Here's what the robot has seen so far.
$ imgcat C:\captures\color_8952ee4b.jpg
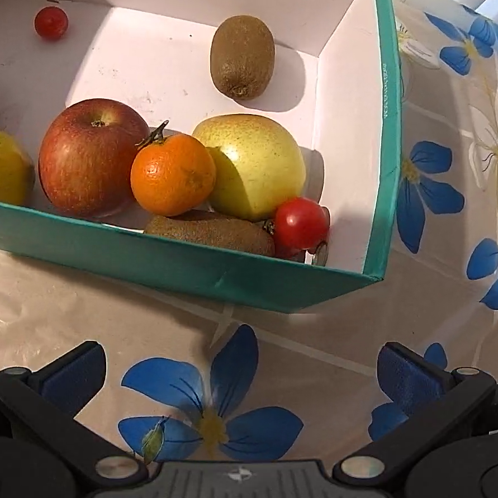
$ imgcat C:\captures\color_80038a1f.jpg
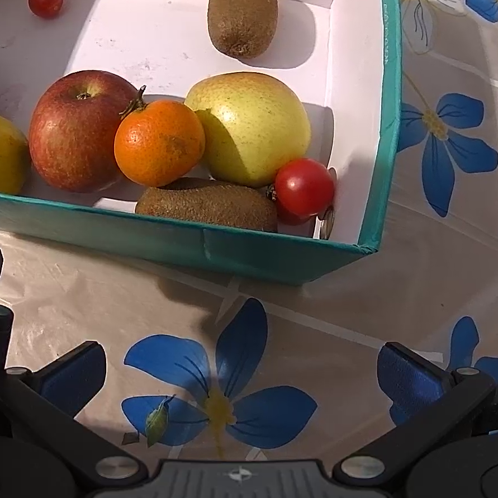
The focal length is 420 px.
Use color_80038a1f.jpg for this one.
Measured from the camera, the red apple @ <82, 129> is 7.0 in away.
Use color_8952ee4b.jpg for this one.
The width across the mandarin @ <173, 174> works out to 1.6 in.
